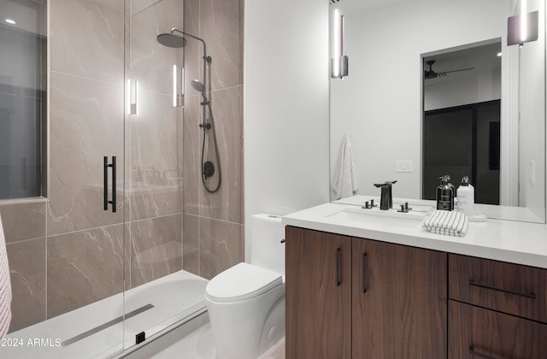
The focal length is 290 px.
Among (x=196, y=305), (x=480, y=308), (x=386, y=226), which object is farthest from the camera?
(x=196, y=305)

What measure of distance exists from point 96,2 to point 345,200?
2211 millimetres

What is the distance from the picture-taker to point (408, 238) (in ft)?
3.49

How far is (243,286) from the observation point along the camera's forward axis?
60.9 inches

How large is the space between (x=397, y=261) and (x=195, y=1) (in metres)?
2.38

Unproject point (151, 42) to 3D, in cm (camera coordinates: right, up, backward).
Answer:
(-84, 95, -201)

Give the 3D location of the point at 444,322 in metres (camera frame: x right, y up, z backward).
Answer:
(0.59, -0.50, -1.01)

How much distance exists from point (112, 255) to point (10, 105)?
117 cm

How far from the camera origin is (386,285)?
1112 mm

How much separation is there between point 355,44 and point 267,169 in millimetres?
979

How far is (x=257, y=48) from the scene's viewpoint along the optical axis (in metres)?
2.13

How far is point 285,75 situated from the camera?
1990 millimetres

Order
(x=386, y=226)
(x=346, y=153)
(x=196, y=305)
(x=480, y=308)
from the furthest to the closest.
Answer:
(x=196, y=305) → (x=346, y=153) → (x=386, y=226) → (x=480, y=308)

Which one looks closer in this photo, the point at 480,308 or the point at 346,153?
the point at 480,308

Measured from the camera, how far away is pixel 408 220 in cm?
142

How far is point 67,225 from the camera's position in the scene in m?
2.02

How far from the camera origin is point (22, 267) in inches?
72.0

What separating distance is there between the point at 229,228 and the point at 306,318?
1135 millimetres

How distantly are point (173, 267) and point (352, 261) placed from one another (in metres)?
1.54

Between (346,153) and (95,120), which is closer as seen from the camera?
(346,153)

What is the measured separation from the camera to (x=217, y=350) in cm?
157

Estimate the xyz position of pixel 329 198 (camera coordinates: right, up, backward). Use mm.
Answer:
(358, -123, -1854)

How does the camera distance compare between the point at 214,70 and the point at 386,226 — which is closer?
the point at 386,226
